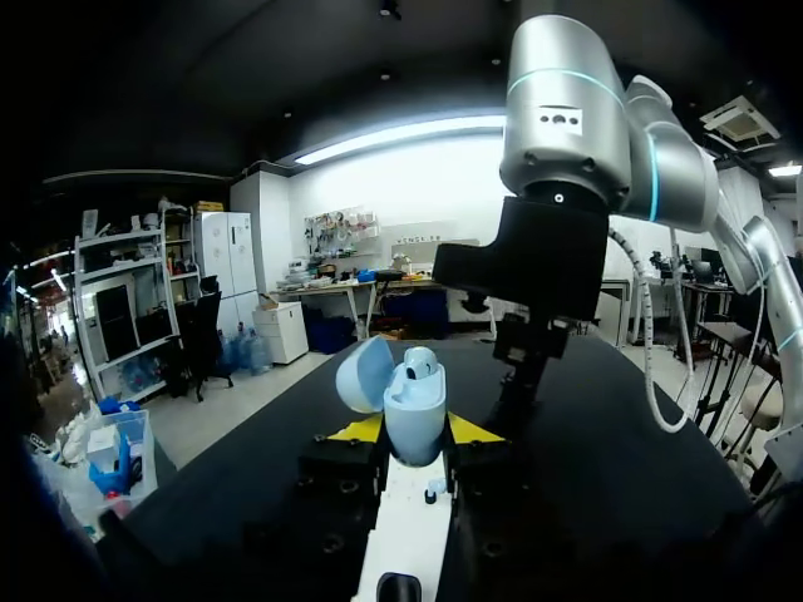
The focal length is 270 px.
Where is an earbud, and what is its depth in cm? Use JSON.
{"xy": [419, 358], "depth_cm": 12.1}
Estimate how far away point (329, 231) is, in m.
3.354
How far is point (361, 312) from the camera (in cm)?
316.5
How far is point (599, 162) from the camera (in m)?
0.102
